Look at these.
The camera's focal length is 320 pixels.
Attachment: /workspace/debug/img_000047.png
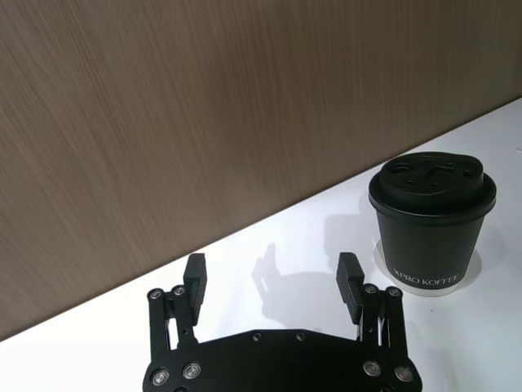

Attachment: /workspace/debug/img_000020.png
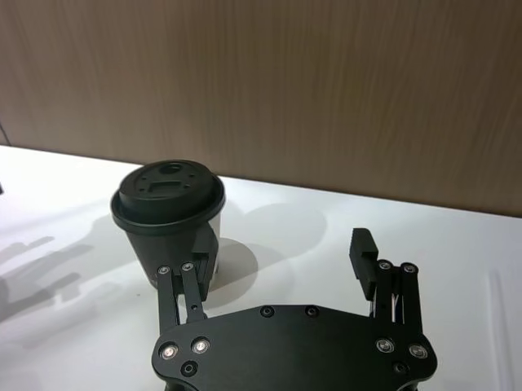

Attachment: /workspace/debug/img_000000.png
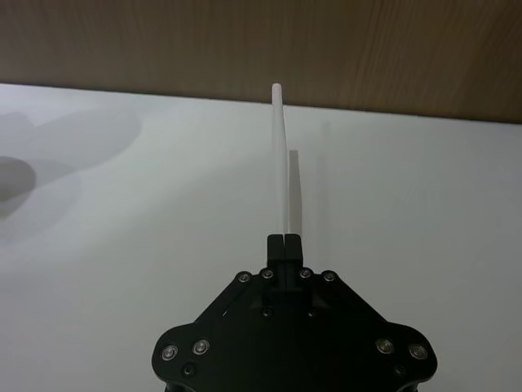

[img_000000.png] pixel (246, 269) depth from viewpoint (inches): 8.8
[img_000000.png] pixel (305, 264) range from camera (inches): 9.1
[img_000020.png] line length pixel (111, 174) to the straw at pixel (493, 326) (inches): 19.6
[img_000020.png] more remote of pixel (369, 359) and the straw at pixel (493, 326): straw at pixel (493, 326)
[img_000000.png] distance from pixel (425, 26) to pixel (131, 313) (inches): 14.2
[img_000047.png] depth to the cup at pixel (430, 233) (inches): 9.0
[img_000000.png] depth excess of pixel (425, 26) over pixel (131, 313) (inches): 4.9
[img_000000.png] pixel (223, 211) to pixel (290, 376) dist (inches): 7.0
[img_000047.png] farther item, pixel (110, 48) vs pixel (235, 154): pixel (235, 154)
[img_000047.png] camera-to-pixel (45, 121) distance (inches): 11.2
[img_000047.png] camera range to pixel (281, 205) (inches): 17.4
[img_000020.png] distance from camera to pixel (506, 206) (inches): 14.9
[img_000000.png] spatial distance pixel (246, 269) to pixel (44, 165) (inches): 7.9
